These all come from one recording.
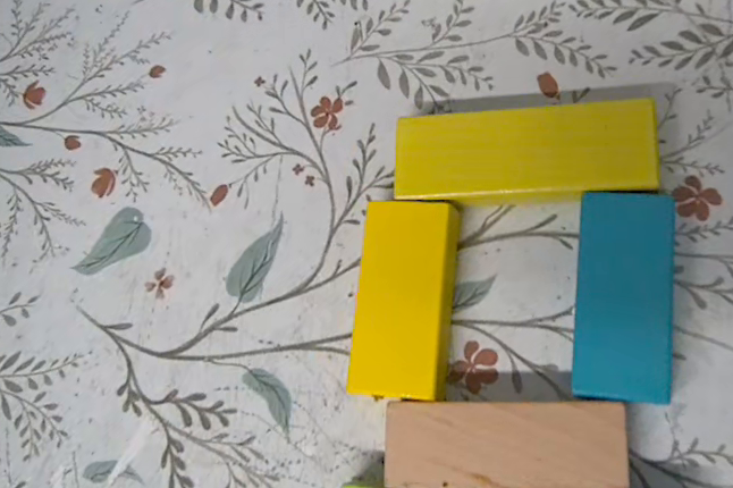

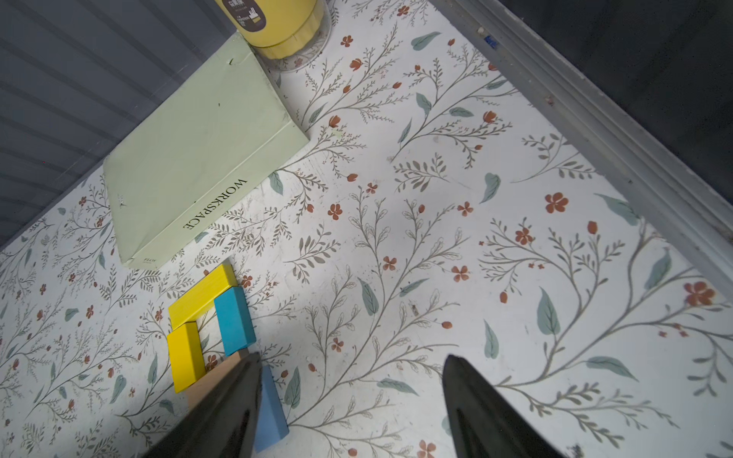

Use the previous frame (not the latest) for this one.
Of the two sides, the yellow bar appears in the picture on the right.
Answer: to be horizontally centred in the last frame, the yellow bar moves right.
